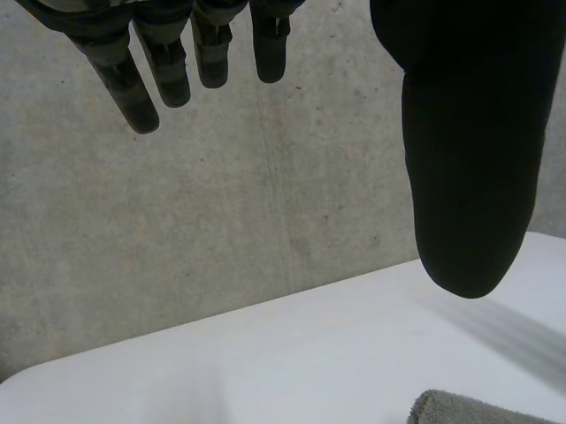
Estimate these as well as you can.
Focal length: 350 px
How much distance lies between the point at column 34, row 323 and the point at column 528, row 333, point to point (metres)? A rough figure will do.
around 0.82 m
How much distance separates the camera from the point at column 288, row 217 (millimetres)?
around 734 mm
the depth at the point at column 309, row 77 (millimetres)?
around 693 mm
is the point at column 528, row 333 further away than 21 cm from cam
yep
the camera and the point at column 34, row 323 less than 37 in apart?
yep
